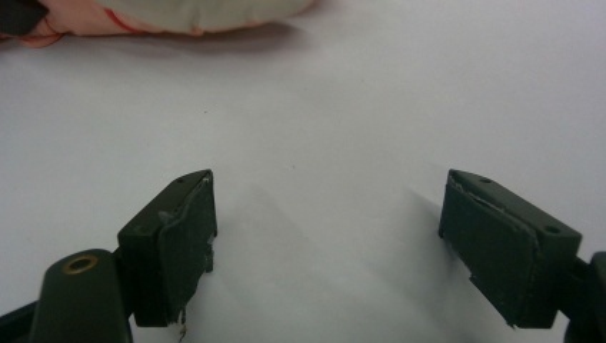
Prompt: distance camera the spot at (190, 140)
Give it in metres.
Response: 0.130

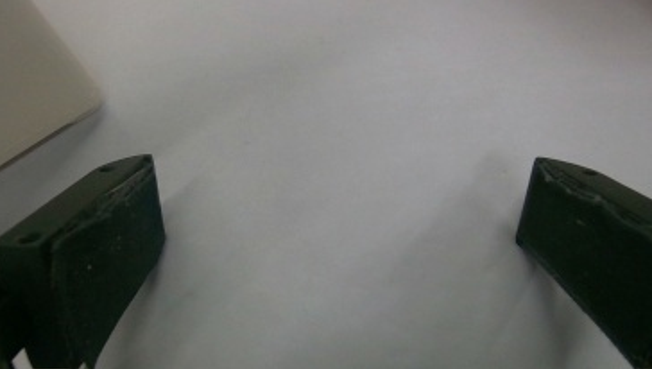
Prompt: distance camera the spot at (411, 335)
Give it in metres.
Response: 0.091

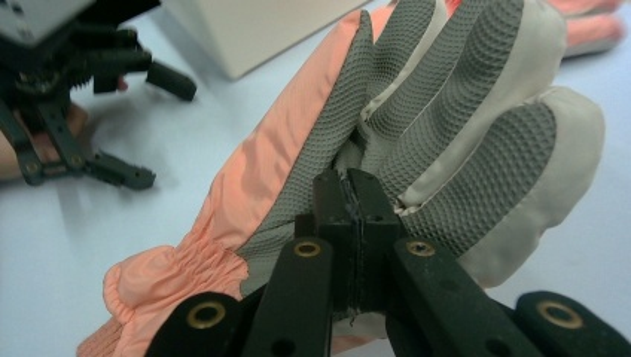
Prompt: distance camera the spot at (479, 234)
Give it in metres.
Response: 0.079

